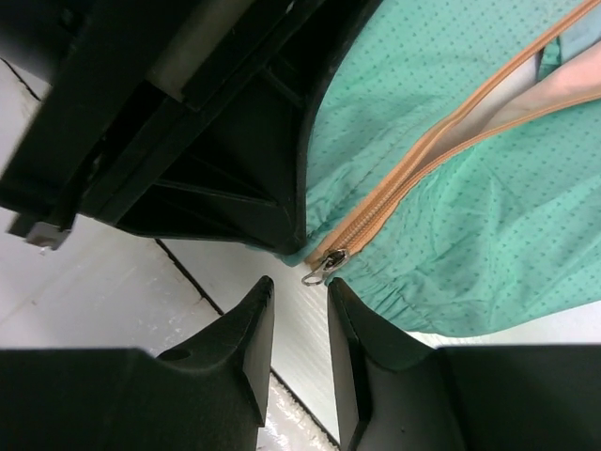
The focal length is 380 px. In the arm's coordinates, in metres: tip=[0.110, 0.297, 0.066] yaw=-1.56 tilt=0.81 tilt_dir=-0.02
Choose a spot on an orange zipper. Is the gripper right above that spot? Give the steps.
Orange zipper: at (358, 229)
Going straight down, the gripper lands at: (298, 263)
Gap right in the picture: about 0.025 m
Gap up in the picture: about 0.022 m
Picture right, in the arm's axes = (cos(yaw), sin(yaw)) = (cos(-1.56), sin(-1.56)) = (0.011, -1.000)
Picture up, in the arm's axes = (-sin(yaw), cos(yaw)) = (1.000, 0.011)
Move = gap right * picture right + gap up * picture up = 0.025 * (0.011, -1.000) + 0.022 * (1.000, 0.011) = (0.022, -0.025) m
Target = tip + move = (0.110, 0.297) + (0.022, -0.025) = (0.132, 0.272) m
Distance to move = sqrt(0.022^2 + (-0.025)^2) = 0.033 m
Lined up (within 0.02 m)? 0.033 >= 0.02, so no
